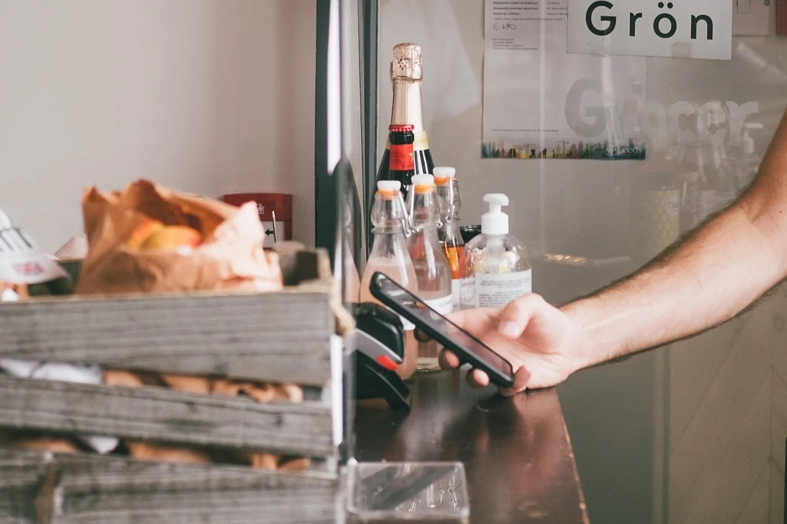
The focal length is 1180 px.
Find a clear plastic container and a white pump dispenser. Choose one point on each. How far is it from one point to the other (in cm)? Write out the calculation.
Clear plastic container: at (392, 260), depth ≈ 125.5 cm
White pump dispenser: at (496, 260), depth ≈ 129.8 cm
Offset in the image plane ≈ 11.5 cm
Depth offset = 129.8 − 125.5 = 4.3 cm
Total distance = √(offset in the image plane² + depth offset²) = √(11.5² + 4.3²) = 12.3 cm
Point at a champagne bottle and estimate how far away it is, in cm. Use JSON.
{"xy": [408, 109], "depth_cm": 139.4}
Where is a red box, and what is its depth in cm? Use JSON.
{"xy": [268, 211], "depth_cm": 169.1}
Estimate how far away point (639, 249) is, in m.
1.838
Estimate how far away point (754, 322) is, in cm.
186.2
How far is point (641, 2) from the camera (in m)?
1.812
